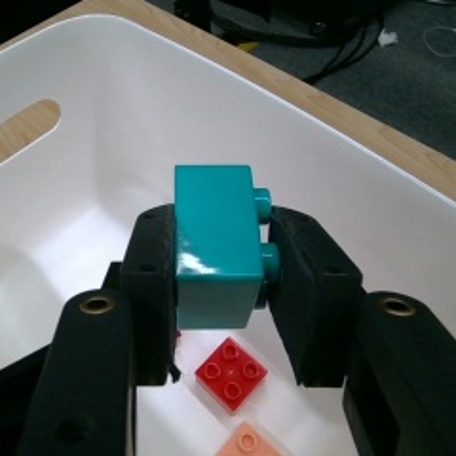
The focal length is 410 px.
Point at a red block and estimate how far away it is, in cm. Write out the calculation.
Pixel: (230, 375)
Opposite edges: (211, 354), (249, 391)
Span in pixels = sqrt((249 - 211)^2 + (391 - 354)^2) = 53 px
Actual span ≈ 3.0 cm
Depth = focal length * actual span / span in pixels = 410 * 3.0 / 53 = 23.2 cm
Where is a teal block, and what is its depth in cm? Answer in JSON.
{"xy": [227, 261], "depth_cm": 9.5}
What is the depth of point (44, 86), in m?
0.253
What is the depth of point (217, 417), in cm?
25.1
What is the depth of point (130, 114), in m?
0.286
